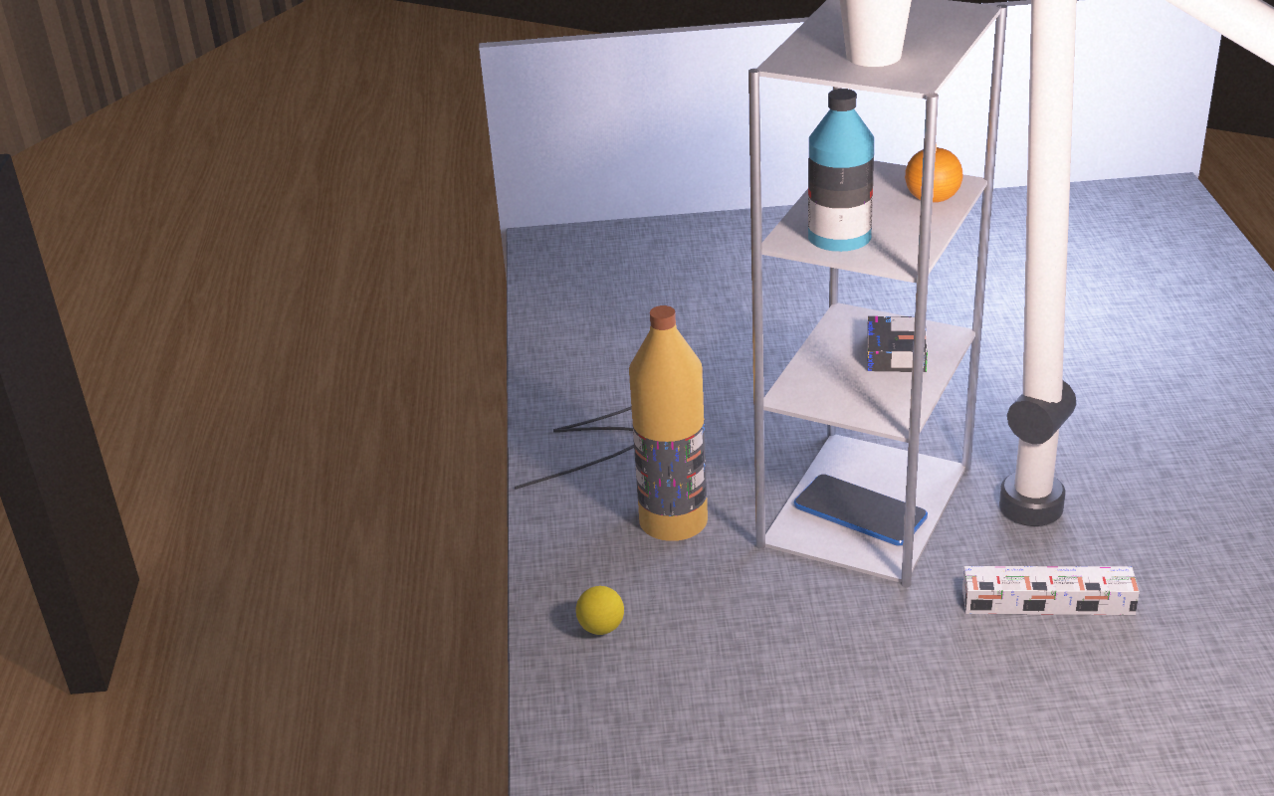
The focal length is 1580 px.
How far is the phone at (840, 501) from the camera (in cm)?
208.1
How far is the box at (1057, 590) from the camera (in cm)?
178.6
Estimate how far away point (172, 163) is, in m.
4.888
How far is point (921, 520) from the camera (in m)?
1.983
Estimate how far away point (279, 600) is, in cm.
316.4
